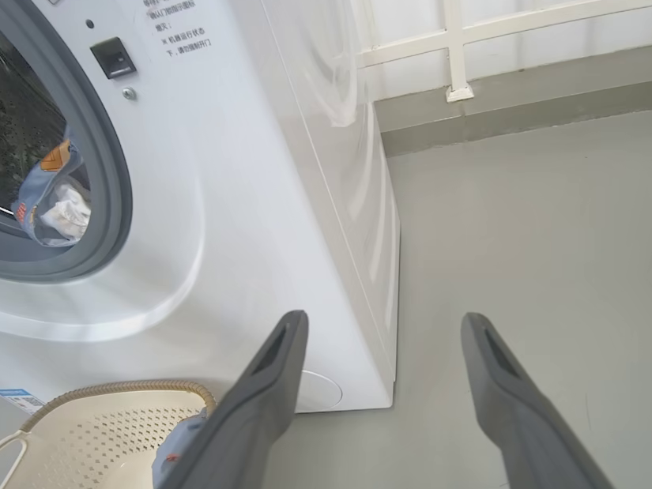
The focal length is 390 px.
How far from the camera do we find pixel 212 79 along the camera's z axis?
0.801 ft

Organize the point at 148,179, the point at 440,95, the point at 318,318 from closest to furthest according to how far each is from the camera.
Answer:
the point at 148,179 → the point at 318,318 → the point at 440,95

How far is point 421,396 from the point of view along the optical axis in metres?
0.49

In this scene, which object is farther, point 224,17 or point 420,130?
point 420,130

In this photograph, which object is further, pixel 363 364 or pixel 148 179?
pixel 363 364

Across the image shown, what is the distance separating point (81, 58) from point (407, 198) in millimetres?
675

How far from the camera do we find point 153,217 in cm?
34.9

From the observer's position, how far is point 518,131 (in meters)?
0.91

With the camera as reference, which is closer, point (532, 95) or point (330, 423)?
point (330, 423)

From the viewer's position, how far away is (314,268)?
330mm

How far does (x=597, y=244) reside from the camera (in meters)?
0.57

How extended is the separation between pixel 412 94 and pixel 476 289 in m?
0.72

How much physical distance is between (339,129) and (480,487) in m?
0.40

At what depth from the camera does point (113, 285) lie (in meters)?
0.42

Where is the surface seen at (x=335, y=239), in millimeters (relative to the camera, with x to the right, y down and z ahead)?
(8, -4, 334)

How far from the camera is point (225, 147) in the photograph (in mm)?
272

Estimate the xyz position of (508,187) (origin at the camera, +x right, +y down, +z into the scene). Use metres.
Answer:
(0.374, -0.117, 0.763)

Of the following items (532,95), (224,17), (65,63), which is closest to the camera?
(224,17)

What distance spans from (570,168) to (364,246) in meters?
0.57

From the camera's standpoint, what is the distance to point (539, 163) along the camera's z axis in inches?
31.32

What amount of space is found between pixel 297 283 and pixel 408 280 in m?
0.35

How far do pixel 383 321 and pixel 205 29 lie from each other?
358 millimetres

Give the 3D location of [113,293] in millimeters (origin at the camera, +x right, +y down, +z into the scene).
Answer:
(-219, 51, 423)
